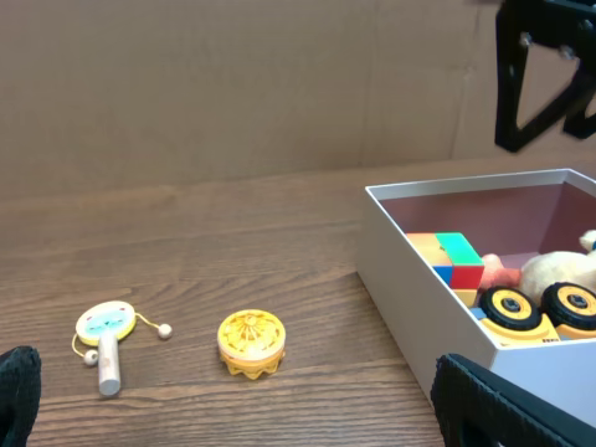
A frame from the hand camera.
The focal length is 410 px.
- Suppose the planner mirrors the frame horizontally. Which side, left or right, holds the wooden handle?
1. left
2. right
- 2
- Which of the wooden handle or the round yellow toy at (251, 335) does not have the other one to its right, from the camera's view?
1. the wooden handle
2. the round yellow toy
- 2
